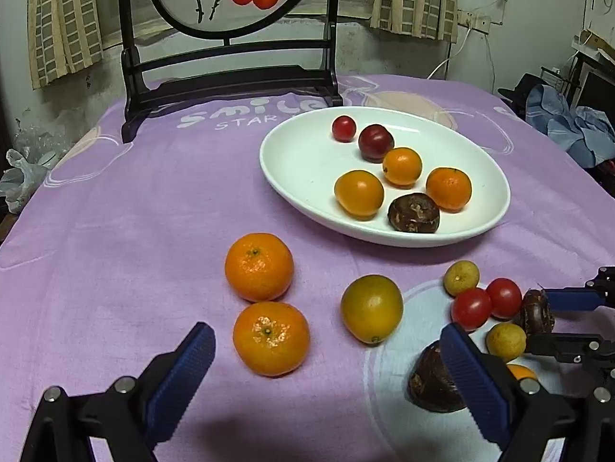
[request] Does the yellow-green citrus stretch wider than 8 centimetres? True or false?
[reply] false
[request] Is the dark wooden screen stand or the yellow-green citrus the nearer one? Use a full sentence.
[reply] Of the dark wooden screen stand and the yellow-green citrus, the lower depth value goes to the yellow-green citrus.
